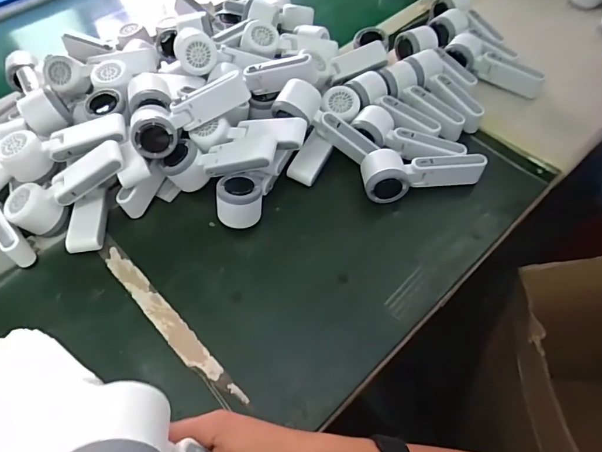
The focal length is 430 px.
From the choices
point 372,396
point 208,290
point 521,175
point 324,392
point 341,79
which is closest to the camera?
point 324,392

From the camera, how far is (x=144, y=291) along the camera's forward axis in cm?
53.4

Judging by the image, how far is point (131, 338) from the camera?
50.1 centimetres

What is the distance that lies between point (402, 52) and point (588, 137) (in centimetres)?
31.7

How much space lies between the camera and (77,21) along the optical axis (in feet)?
3.52

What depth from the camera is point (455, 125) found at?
637 millimetres

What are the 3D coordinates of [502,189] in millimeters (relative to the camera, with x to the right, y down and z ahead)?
(277, -50, 596)

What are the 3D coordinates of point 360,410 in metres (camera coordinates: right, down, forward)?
(0.102, 0.315, 0.739)

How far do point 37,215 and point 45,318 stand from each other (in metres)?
0.14

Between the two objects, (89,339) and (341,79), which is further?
(341,79)

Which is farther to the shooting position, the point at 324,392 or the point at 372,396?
the point at 372,396

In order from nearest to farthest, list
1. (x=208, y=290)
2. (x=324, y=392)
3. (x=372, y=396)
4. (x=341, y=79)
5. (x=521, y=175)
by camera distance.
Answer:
(x=324, y=392) < (x=208, y=290) < (x=521, y=175) < (x=341, y=79) < (x=372, y=396)

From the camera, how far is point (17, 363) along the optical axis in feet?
1.47

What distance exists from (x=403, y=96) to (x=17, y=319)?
61.7 cm

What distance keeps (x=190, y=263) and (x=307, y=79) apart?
12.02 inches

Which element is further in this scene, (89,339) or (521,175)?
(521,175)

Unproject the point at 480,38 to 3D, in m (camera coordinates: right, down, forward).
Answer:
(0.299, -0.311, 0.722)

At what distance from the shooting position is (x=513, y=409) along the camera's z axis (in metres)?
0.67

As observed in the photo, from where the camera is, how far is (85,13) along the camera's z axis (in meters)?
1.09

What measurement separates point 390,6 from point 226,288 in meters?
0.76

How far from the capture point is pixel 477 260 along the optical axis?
1.763ft

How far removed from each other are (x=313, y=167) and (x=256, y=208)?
0.344 feet

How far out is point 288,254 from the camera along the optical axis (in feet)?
1.87
